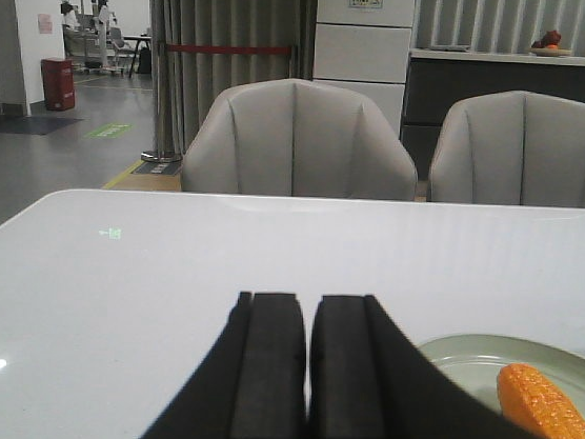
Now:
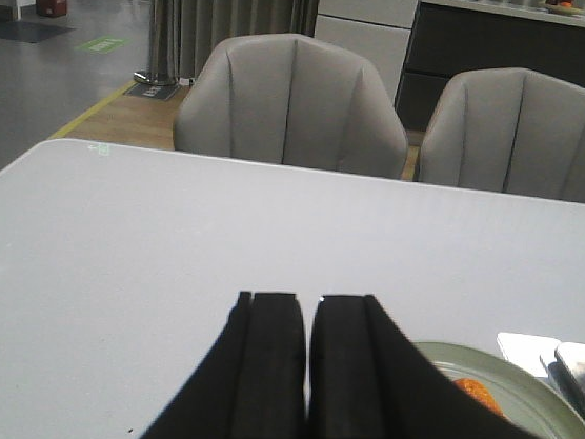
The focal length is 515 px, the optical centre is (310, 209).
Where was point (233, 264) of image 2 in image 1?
[248, 283]
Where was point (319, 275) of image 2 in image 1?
[339, 286]
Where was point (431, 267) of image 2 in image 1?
[458, 273]
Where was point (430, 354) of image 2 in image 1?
[470, 346]
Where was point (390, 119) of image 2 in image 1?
[396, 149]
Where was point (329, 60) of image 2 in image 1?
[329, 98]
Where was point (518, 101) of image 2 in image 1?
[521, 121]
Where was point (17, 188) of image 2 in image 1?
[23, 232]
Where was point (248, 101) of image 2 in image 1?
[252, 144]
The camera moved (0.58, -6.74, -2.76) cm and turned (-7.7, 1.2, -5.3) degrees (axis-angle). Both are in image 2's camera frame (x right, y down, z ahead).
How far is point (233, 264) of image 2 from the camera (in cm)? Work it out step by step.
In image 1: (248, 283)
Lens distortion: small
With the camera's turn undone = (248, 283) rotated by (7.7, -1.2, 5.3) degrees = (234, 207)
Shift in y = 207 − 264 = -57 px
Pixels from centre = 207 − 209 = -2 px
Depth = (focal length × move down − pixels from centre × move ahead) / shift = (515 × (-6.74) − (-2) × (-2.76)) / (-57) = (-3471.1 − 5.52) / (-57) = -3476.62 / (-57) = 61.0 cm
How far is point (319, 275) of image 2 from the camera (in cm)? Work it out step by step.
In image 1: (339, 286)
Lens distortion: small
With the camera's turn undone = (339, 286) rotated by (7.7, -1.2, 5.3) degrees = (324, 218)
Shift in y = 218 − 275 = -57 px
Pixels from centre = 218 − 209 = 9 px
Depth = (focal length × move down − pixels from centre × move ahead) / shift = (515 × (-6.74) − 9 × (-2.76)) / (-57) = (-3471.1 − (-24.84)) / (-57) = -3446.26 / (-57) = 60.5 cm
